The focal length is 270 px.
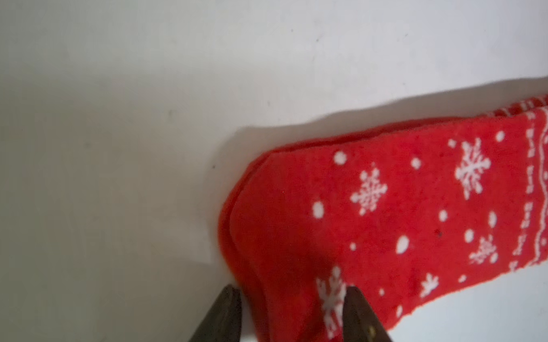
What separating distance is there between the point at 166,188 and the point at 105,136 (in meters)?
0.022

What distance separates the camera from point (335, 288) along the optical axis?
0.090 metres

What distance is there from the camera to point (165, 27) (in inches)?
3.07

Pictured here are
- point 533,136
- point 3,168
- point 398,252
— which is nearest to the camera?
point 3,168

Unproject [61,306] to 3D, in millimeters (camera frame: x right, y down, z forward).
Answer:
(-61, 36, 85)

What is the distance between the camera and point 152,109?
8.2 centimetres

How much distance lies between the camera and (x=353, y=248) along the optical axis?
0.303ft

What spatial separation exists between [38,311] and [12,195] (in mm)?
32

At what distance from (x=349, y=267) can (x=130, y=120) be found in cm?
8.1

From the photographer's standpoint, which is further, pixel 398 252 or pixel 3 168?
pixel 398 252

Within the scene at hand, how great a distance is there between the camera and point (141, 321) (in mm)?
94

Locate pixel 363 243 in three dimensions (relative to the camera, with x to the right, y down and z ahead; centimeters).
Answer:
(3.1, 2.3, 9.3)

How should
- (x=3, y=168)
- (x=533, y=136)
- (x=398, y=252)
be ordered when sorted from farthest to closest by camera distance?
1. (x=533, y=136)
2. (x=398, y=252)
3. (x=3, y=168)

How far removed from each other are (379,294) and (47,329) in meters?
0.103

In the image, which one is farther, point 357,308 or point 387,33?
point 387,33

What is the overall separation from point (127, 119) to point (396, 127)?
10.1cm

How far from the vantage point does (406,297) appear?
0.103 metres

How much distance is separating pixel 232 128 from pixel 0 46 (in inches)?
2.34

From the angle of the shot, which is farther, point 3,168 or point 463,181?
point 463,181

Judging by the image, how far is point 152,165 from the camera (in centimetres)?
8.6

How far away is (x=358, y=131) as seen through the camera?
4.26 inches

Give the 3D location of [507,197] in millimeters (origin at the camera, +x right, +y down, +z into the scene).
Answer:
(110, 12, 122)

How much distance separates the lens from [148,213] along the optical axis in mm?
88
